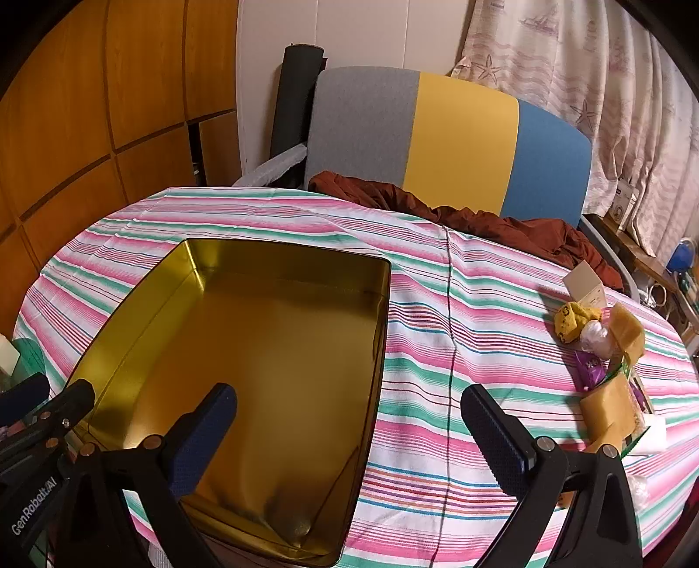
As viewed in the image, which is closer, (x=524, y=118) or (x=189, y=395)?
(x=189, y=395)

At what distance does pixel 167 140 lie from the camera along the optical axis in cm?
69.4

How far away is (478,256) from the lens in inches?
15.69

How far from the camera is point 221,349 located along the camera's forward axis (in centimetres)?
25.1

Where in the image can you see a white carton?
[586, 284]

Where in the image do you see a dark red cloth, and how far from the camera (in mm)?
(481, 219), 445 mm

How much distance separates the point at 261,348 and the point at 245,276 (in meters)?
0.116

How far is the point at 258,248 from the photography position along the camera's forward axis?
30.3 centimetres

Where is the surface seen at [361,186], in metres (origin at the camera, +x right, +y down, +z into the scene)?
(0.030, -0.270, 0.569)

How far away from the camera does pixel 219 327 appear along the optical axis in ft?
0.882

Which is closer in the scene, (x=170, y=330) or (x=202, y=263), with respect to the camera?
(x=170, y=330)

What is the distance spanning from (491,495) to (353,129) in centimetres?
102.8

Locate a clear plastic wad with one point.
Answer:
(596,339)

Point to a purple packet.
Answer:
(590,365)

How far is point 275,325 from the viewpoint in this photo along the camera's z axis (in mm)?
275

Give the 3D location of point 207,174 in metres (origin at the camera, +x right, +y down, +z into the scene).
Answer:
(-0.636, -0.589, 0.988)

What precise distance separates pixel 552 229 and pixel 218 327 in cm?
74.0

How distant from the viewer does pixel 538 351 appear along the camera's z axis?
0.266 metres

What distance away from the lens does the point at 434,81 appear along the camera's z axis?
65.9 centimetres

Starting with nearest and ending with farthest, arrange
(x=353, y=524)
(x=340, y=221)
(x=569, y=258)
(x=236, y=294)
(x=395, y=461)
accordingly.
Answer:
(x=353, y=524), (x=395, y=461), (x=236, y=294), (x=340, y=221), (x=569, y=258)

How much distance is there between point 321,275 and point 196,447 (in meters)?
0.254
